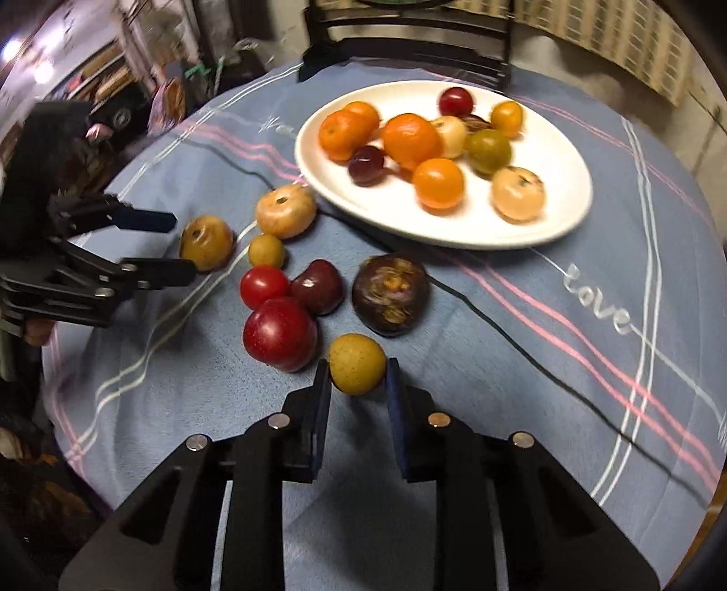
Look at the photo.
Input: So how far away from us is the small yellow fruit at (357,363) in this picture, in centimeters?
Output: 11 cm, roughly.
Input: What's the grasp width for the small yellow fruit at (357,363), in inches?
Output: I'd estimate 1 in.
